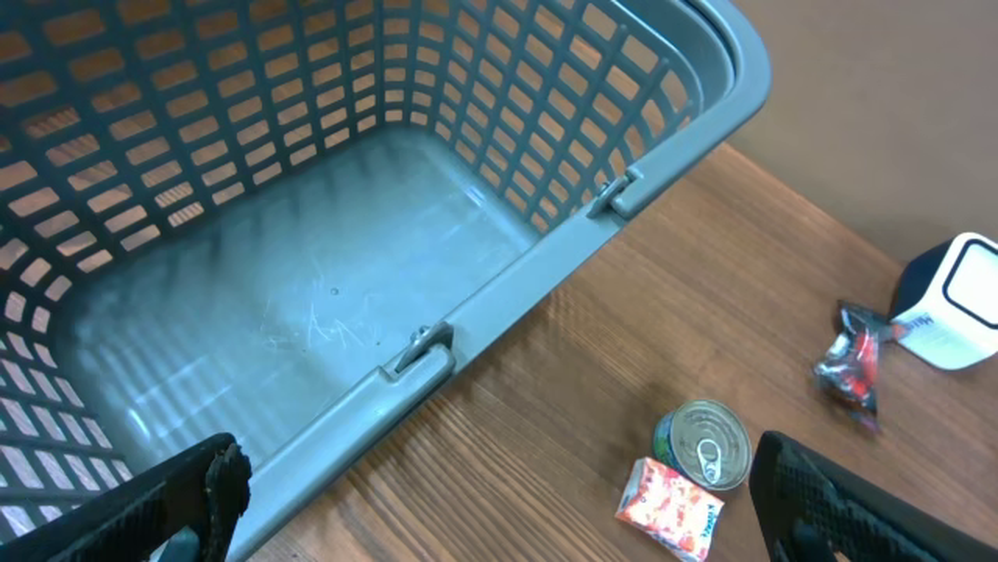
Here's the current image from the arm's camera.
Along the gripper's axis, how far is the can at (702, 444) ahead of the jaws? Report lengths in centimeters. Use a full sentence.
Counting only the direction the gripper points, the can at (702, 444) is ahead of the jaw tips by 25.1 cm.
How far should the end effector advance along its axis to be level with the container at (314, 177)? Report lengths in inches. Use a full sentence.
In the pointing direction, the distance still to close between the jaws and the container at (314, 177) is 15.2 in.
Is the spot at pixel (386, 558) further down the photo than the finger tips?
Yes.
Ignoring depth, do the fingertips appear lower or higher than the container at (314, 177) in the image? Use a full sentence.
The fingertips are lower in the image.
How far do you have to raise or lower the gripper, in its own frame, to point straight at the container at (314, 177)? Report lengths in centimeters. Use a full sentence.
The gripper's vertical error to the container at (314, 177), expressed in its own frame, is 4.5 cm down.
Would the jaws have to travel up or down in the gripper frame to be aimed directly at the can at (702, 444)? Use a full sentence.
In the gripper's frame, pointing straight at the can at (702, 444) requires the gripper to move down.
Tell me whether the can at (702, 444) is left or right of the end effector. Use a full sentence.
Aligning the TCP with the can at (702, 444) requires a shift to the right.
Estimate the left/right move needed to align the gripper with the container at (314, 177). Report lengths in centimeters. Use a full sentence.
The TCP must translate sideways to align with the container at (314, 177), by 17.0 cm left.
